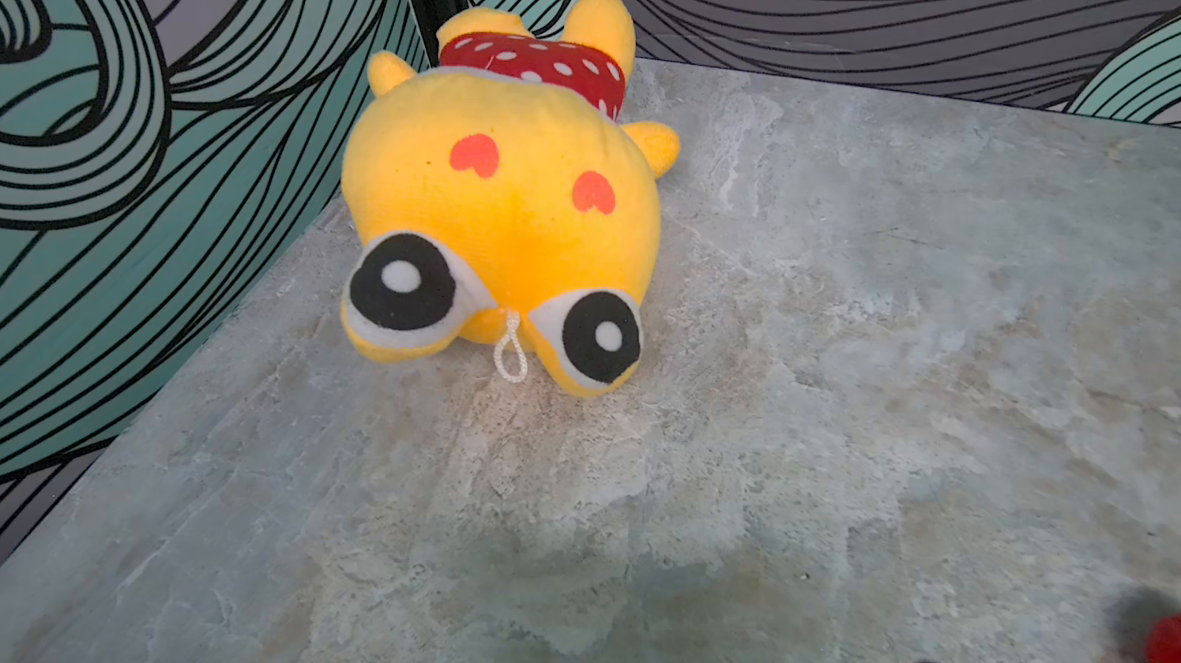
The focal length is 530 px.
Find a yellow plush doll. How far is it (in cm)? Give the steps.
Location: (502, 225)
Edge pixels: (347, 149), (659, 204)
Size in the image = sqrt((659 - 347)**2 + (204 - 149)**2) = 317 px
Actual size ~ 10.5 cm
Depth = focal length * actual size / size in the image = 530 * 10.5 / 317 = 17.6 cm
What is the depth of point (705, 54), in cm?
38.6
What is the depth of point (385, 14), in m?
0.36
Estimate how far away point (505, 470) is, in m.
0.19
